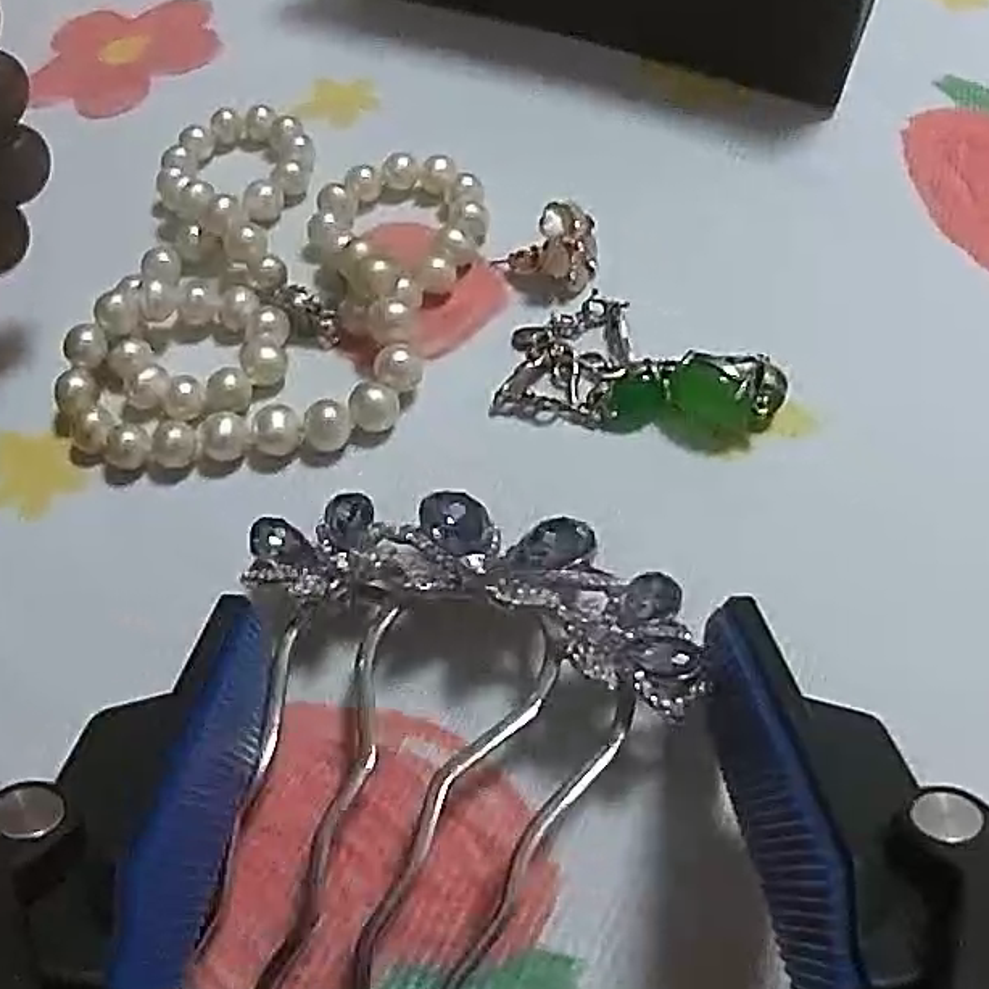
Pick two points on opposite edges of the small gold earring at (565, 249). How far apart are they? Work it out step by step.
Physical size ≈ 1.8 cm
Edge pixels: (530, 297), (591, 216)
Apparent size = √((591 - 530)² + (297 - 216)²) = 101 px
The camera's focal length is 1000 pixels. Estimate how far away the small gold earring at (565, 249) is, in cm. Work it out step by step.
Distance from the camera = focal length · physical size / apparent size = 1000 · 1.8 / 101 = 17.8 cm
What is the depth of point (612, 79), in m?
0.217
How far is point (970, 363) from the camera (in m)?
0.163
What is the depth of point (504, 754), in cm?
12.3
